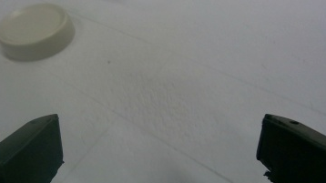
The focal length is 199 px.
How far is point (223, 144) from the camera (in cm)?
15.3
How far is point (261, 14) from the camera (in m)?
0.240
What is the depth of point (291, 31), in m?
0.220
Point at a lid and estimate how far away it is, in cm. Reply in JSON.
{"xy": [34, 31], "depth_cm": 21.3}
